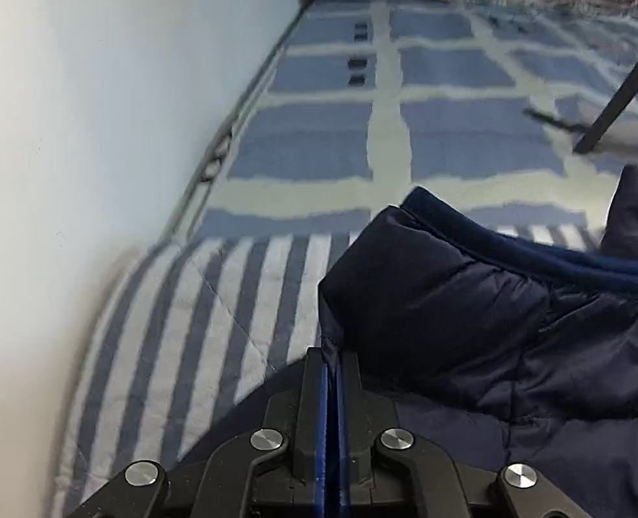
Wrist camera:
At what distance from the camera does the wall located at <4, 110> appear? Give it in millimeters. around 128 mm
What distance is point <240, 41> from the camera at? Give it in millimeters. around 390 mm
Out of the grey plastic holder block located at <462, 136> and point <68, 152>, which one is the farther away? grey plastic holder block not found
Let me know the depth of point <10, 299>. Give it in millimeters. around 141 mm
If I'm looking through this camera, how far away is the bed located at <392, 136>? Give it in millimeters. around 293 mm
